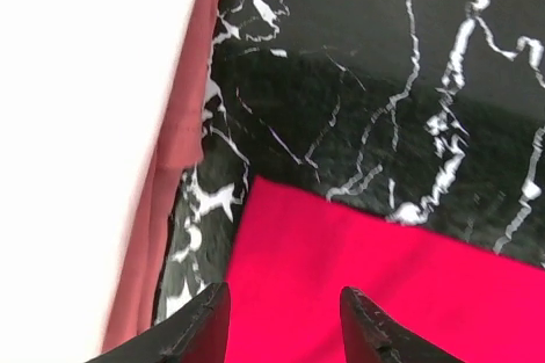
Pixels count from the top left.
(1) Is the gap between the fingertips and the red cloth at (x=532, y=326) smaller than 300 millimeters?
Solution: Yes.
